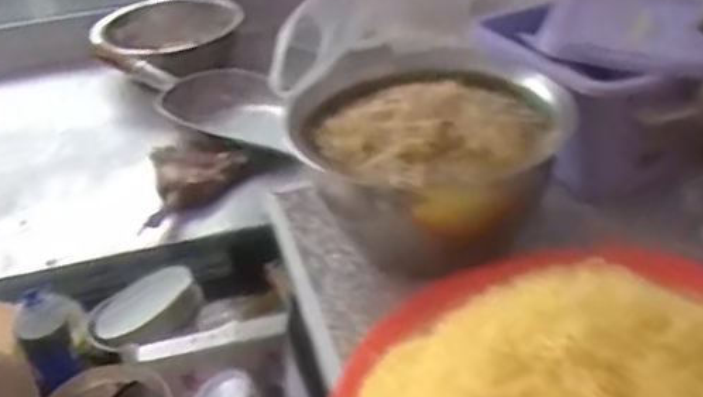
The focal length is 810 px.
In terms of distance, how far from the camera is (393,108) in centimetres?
83.9

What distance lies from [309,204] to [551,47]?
33.3cm

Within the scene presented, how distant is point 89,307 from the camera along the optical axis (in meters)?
1.882

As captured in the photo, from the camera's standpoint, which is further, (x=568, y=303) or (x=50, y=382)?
(x=50, y=382)

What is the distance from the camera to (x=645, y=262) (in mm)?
728

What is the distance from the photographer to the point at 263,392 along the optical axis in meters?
1.547

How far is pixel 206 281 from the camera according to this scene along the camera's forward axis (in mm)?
2058

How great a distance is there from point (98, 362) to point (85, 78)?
0.595m

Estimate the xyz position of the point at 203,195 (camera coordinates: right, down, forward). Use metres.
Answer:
(-0.202, -0.004, 1.107)

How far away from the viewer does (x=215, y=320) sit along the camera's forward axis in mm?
1803

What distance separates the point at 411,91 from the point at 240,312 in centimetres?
113.8

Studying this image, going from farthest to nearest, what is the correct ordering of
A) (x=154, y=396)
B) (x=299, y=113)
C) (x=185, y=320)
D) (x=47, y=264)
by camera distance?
(x=185, y=320), (x=154, y=396), (x=47, y=264), (x=299, y=113)

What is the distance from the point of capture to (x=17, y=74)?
165.3 cm

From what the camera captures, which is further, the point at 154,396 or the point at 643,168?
the point at 154,396

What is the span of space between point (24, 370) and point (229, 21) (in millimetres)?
802

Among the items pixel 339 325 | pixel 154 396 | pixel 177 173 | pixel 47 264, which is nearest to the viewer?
pixel 339 325

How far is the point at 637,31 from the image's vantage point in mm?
890

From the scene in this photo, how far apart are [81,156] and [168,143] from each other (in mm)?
144

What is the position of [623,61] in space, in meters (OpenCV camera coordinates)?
(0.289, -0.146, 0.863)

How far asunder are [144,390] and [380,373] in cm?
104.0

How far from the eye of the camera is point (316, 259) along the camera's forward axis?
90.0cm

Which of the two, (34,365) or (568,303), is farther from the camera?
(34,365)

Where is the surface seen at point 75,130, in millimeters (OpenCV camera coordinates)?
(-466, -114, 1365)
